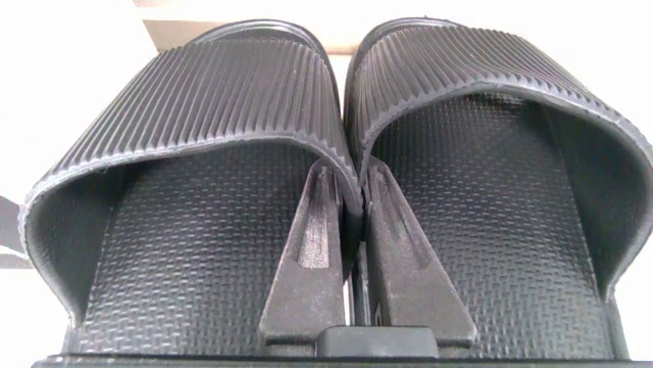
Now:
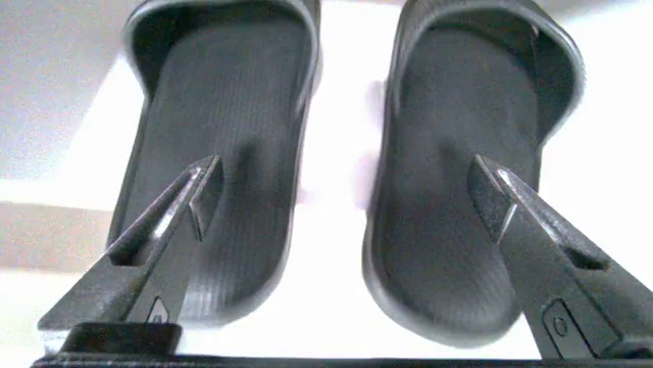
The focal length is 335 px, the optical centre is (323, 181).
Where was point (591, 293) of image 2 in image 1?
on the gripper
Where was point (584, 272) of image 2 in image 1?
on the gripper
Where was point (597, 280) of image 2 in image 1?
on the gripper
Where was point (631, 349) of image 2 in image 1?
on the gripper
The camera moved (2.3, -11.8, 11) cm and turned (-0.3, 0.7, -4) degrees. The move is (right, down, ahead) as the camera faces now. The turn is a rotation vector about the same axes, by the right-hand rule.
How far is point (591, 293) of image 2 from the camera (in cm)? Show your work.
Match in image 1: it moves with the camera, so can't triangulate
Depth by eye ~ 6.6 cm
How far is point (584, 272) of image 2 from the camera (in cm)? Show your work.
Match in image 1: it moves with the camera, so can't triangulate
Depth by eye ~ 7.1 cm
